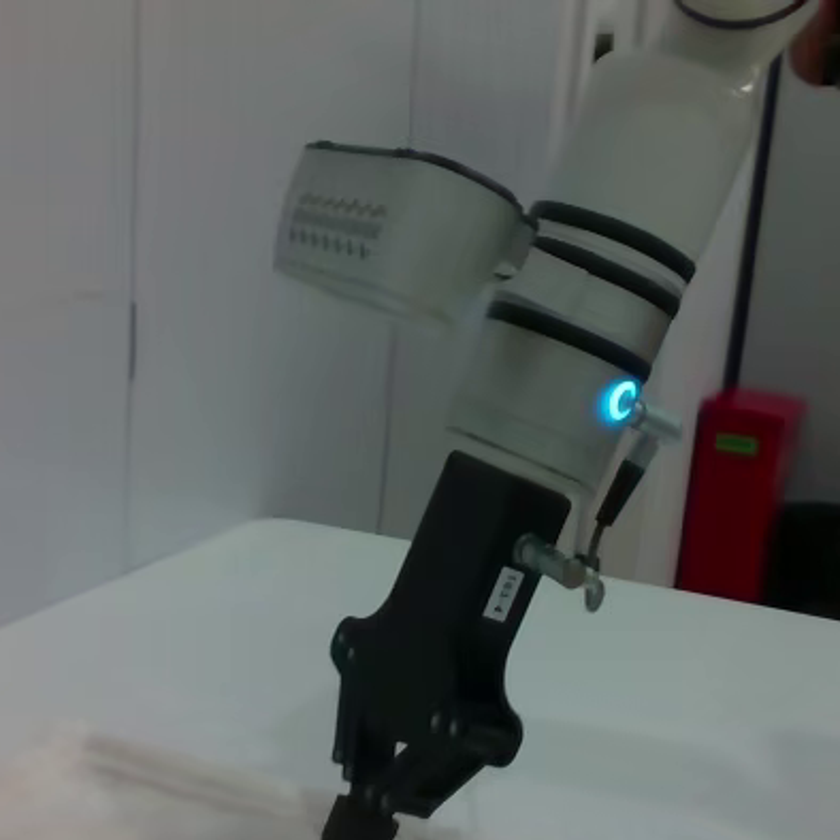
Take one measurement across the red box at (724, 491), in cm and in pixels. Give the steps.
Real size ~ 21.3 cm
Edge pixels: (692, 485), (782, 503)
Size in pixels = sqrt((782 - 692)**2 + (503 - 485)**2) = 92 px
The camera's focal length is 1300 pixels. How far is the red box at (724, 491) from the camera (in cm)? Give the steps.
Depth = focal length * real size / size in pixels = 1300 * 21.3 / 92 = 301.0 cm
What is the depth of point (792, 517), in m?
3.155
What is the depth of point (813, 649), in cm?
73.9
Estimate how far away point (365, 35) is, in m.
0.938
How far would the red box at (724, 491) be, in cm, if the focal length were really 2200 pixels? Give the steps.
Depth = focal length * real size / size in pixels = 2200 * 21.3 / 92 = 509.3 cm
